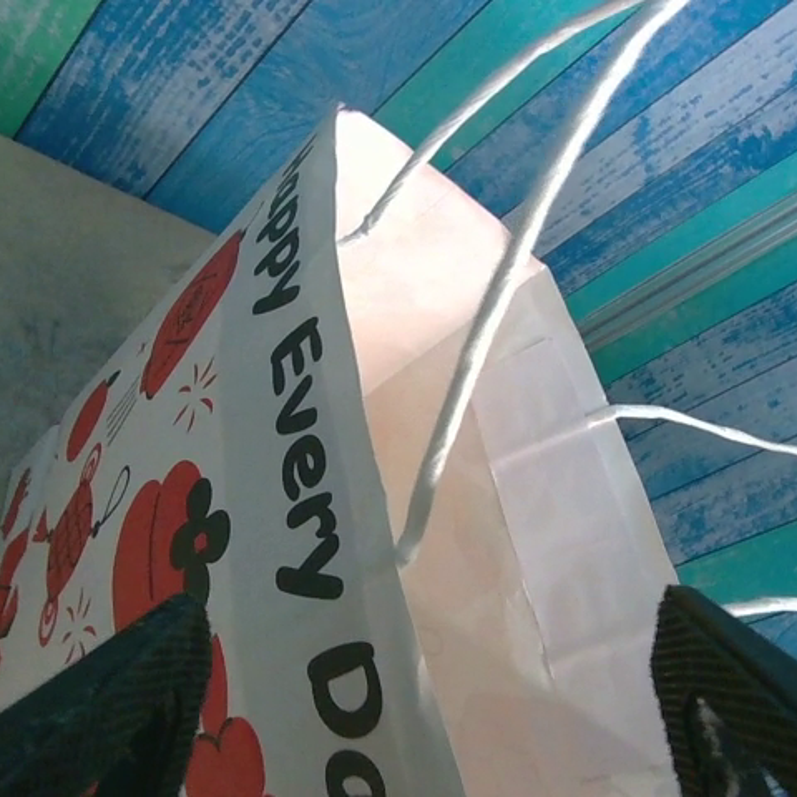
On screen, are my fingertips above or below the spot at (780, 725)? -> above
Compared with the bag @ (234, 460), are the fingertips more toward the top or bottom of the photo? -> bottom
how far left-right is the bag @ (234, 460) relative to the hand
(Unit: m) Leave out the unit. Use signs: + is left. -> 0.046
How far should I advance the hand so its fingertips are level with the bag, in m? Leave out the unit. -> 0.059
